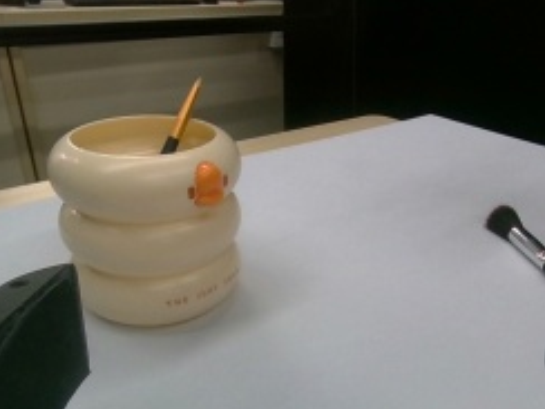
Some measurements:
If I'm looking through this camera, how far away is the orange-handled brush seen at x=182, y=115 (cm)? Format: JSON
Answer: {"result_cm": 29.0}
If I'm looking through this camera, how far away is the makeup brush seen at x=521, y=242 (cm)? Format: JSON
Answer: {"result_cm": 35.8}
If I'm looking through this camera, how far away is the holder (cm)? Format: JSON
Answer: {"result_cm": 23.7}
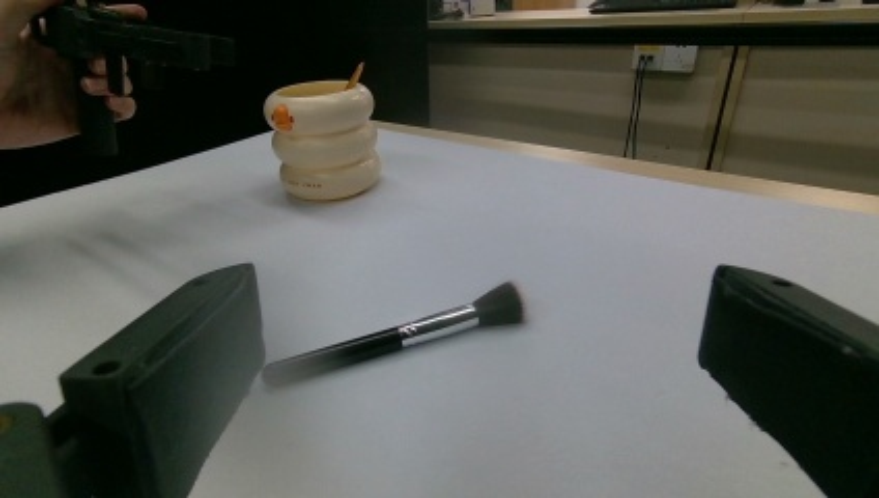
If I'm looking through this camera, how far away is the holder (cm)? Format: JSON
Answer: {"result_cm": 40.4}
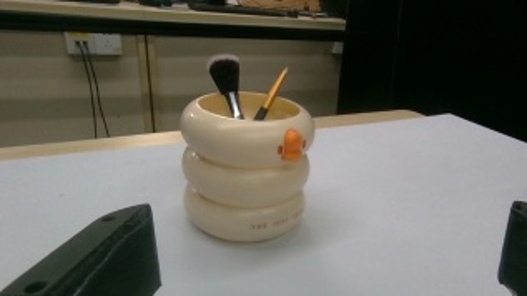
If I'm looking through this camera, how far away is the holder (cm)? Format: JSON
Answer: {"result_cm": 25.0}
